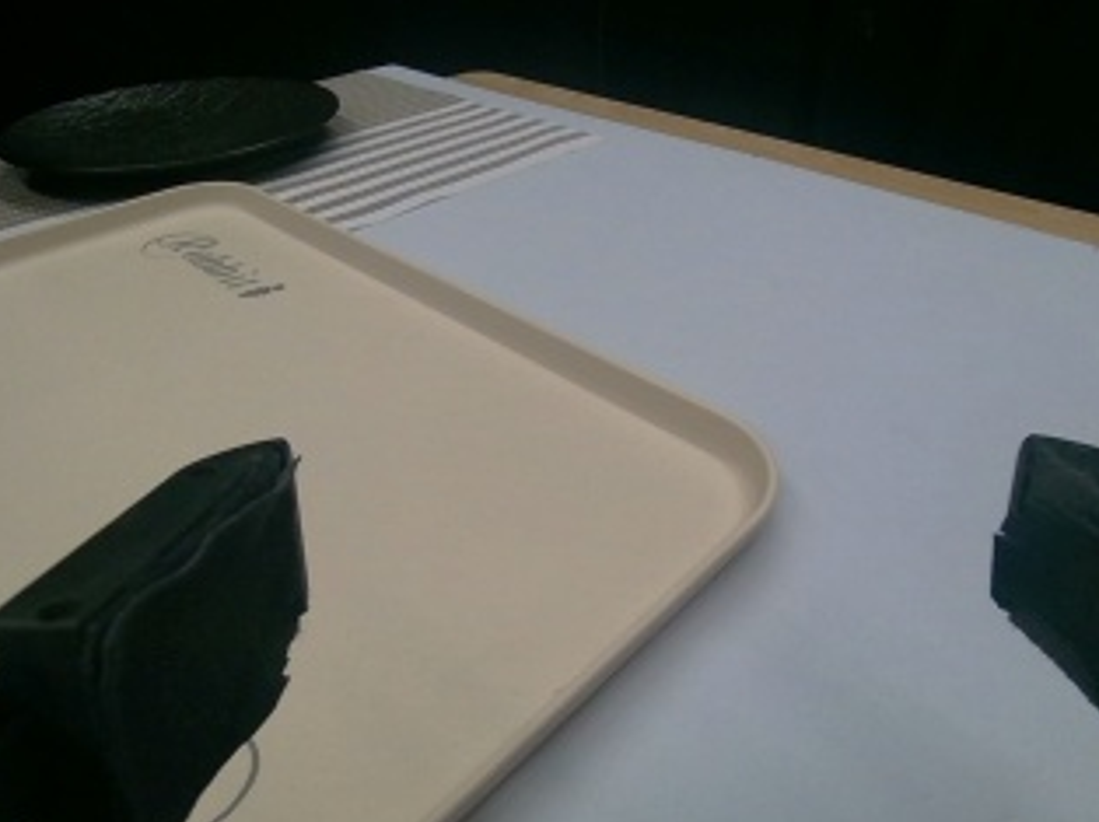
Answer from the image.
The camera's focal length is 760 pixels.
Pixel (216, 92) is 1.7 centimetres above the table.
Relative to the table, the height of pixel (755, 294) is 0.0 centimetres.
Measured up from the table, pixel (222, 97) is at 1.5 centimetres.
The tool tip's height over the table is 8.7 centimetres.
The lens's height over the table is 16.0 centimetres.
